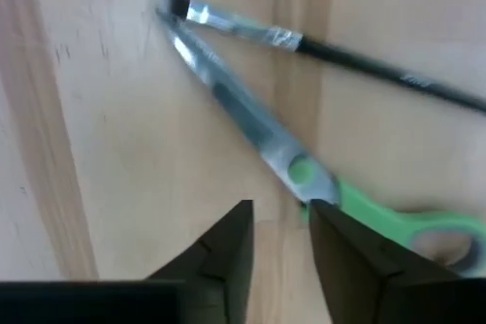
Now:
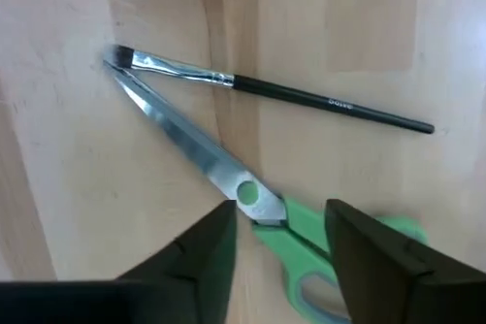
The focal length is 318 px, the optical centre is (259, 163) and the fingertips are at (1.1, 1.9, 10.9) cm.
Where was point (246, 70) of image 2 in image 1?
[314, 29]
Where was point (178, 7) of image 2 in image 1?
out of view
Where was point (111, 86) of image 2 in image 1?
[161, 39]
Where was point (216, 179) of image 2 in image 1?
[267, 153]
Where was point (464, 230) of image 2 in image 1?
out of view
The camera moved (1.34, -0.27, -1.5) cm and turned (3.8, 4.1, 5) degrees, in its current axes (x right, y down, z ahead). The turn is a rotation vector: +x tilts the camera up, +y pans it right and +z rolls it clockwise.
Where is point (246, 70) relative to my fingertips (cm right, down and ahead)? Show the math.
Same point in image 1: (314, 29)
Lens distortion: small
Corrected for the turn = (314, 29) rotated by (-3.8, -4.1, -5) degrees = (279, 51)
Parallax in x = 279 − 246 = 33 px
Pixels from centre = 279 − 259 = 20 px
Depth = (focal length × move right − pixels from centre × move ahead) / parallax = (318 × 1.34 − 20 × (-1.5)) / 33 = (426.12 − (-30)) / 33 = 456.12 / 33 = 13.8 cm
Right of the camera = (x − centre x) × depth / focal length = (246 − 259) × 13.8 / 318 = -0.6 cm
Down from the camera = (y − centre y) × depth / focal length = (70 − 163) × 13.8 / 318 = -4.0 cm
Offset = (right, down, depth) − fingertips = (-0.6, -4.0, 13.8) − (1.1, 1.9, 10.9) = (-1.7, -5.9, 2.9) cm
Between the fingers? no
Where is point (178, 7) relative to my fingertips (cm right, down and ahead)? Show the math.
Same point in image 1: out of view, so can't triangulate
Depth ≈ 12.7 cm
Right of the camera = (x − centre x) × depth / focal length = (178 − 259) × 12.7 / 318 = -3.2 cm
Down from the camera = (y − centre y) × depth / focal length = (7 − 163) × 12.7 / 318 = -6.2 cm
Offset = (right, down, depth) − fingertips = (-3.2, -6.2, 12.7) − (1.1, 1.9, 10.9) = (-4.3, -8.1, 1.8) cm
Between the fingers? no
